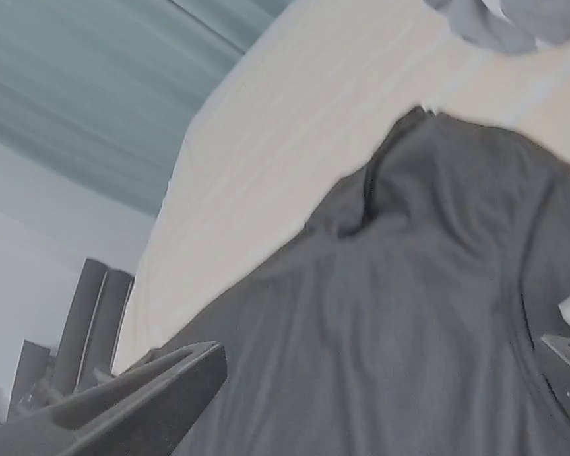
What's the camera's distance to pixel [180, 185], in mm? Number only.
1051

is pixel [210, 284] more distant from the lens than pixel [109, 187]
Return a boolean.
False

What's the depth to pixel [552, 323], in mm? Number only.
142

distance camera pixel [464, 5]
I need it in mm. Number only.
234

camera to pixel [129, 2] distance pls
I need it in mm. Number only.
1295

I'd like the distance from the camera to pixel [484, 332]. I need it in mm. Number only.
173

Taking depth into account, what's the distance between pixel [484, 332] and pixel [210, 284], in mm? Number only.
431

